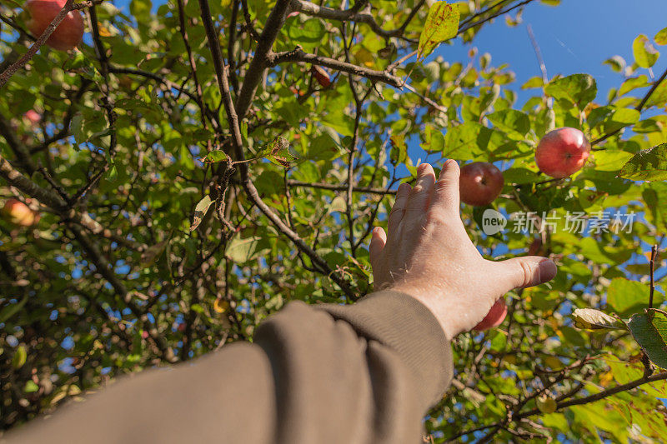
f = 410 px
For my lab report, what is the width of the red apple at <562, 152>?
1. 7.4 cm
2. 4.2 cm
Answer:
1. 7.4 cm
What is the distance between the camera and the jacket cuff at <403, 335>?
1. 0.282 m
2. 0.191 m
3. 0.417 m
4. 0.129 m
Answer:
1. 0.282 m
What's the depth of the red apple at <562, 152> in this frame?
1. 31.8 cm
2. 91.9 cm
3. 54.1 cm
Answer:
3. 54.1 cm
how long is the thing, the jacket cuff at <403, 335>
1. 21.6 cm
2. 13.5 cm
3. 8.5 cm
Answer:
3. 8.5 cm
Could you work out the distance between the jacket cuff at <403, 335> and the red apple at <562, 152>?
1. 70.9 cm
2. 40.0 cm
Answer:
2. 40.0 cm
